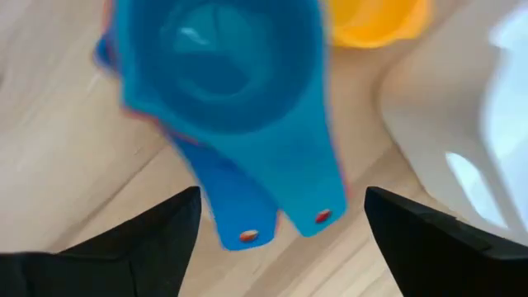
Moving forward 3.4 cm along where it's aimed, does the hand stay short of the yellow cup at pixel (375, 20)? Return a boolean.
true
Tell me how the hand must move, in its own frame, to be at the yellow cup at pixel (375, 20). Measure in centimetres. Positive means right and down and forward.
(5.5, -7.3, 7.4)
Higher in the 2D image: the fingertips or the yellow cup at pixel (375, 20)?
the yellow cup at pixel (375, 20)
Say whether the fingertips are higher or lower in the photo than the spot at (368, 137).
lower
